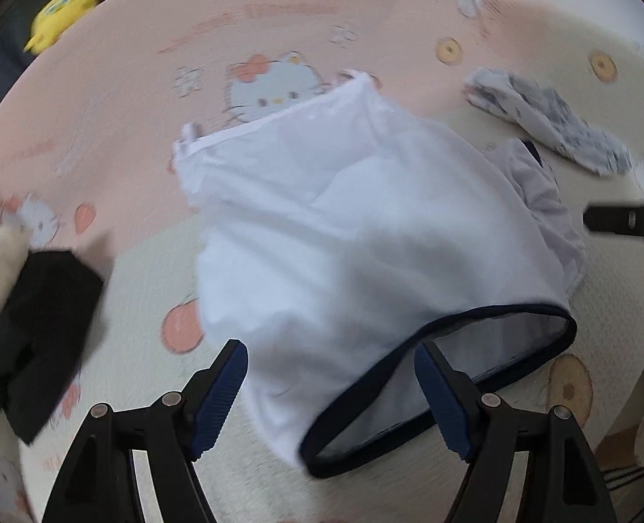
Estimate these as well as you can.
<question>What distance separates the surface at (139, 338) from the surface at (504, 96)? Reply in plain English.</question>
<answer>In the real scene, the surface at (139, 338) and the surface at (504, 96) are separated by 61.3 cm, point to point.</answer>
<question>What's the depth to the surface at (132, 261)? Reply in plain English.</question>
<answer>Relative to the camera, the surface at (132, 261) sits at a depth of 34.2 cm.</answer>
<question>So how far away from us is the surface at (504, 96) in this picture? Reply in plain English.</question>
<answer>The distance from the camera to the surface at (504, 96) is 30.2 cm.</answer>
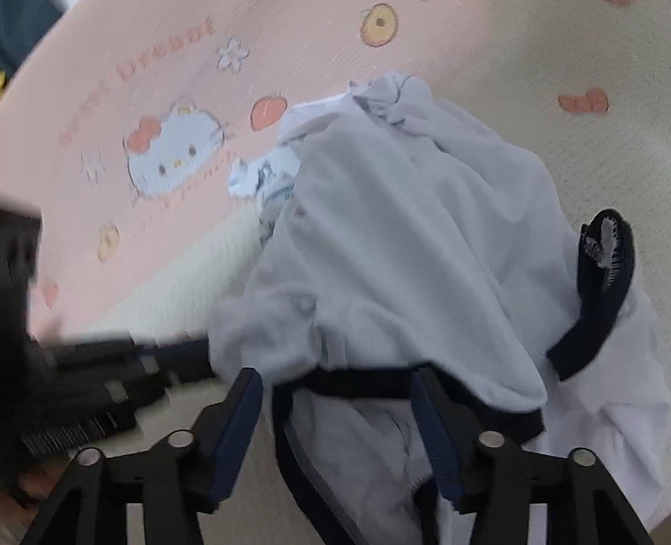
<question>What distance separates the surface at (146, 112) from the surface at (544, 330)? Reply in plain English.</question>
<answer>In the real scene, the surface at (146, 112) and the surface at (544, 330) are separated by 58.1 cm, point to point.</answer>
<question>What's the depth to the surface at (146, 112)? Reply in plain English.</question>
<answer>Relative to the camera, the surface at (146, 112) sits at a depth of 42.8 cm.</answer>
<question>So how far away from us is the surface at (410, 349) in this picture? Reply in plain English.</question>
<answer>The distance from the camera to the surface at (410, 349) is 12.3 cm.</answer>
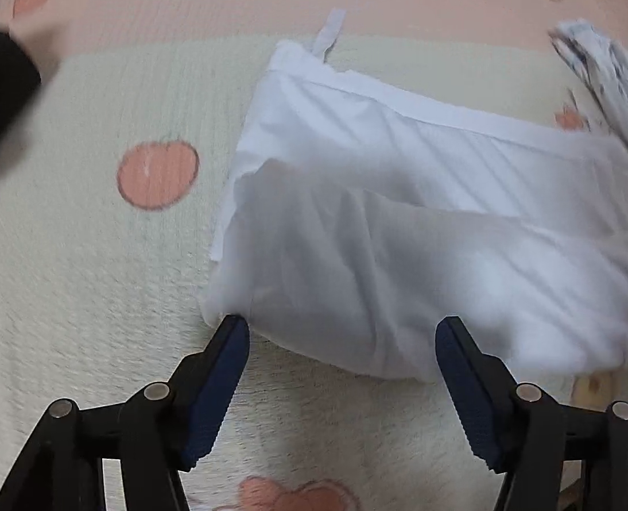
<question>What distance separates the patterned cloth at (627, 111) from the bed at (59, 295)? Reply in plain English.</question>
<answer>In the real scene, the patterned cloth at (627, 111) and the bed at (59, 295) are separated by 52.8 cm, point to point.</answer>
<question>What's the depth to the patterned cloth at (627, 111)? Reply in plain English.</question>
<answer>Relative to the camera, the patterned cloth at (627, 111) sits at a depth of 25.0 cm.</answer>
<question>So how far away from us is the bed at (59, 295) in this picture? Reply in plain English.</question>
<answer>The distance from the camera to the bed at (59, 295) is 15.4 cm.</answer>
